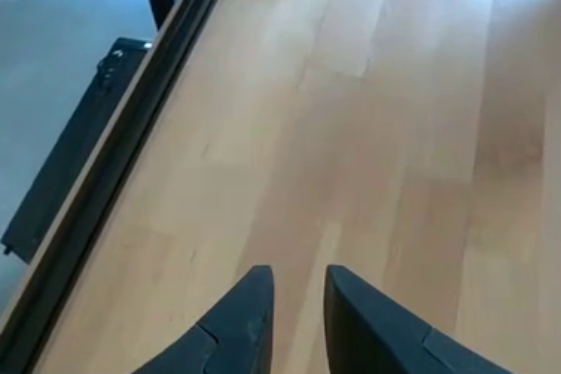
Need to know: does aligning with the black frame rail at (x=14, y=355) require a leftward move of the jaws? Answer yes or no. Yes
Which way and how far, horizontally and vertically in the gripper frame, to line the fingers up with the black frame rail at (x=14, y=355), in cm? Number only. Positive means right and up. -15.3, -12.9
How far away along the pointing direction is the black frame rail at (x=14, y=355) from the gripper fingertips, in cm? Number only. 14.1
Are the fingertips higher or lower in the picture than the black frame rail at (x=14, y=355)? Higher
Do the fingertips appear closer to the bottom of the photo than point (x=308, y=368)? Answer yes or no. No
